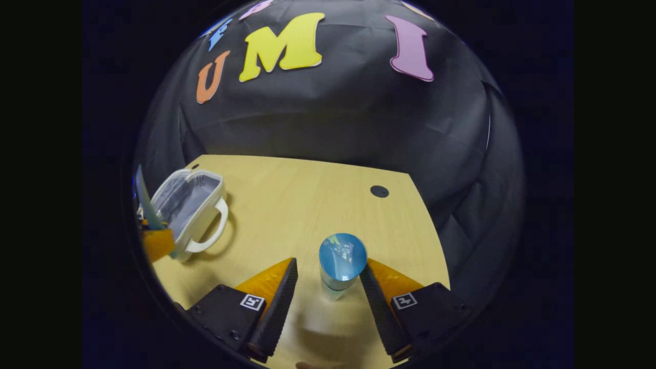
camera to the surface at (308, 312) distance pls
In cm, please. Close to 19.9cm.
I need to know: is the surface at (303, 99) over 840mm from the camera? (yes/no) no
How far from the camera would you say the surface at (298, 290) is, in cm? Its depth is about 23.0cm.
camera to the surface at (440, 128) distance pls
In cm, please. About 44.8cm.
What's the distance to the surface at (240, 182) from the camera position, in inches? Its depth is about 18.6in.
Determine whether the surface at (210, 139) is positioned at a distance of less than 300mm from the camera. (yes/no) no
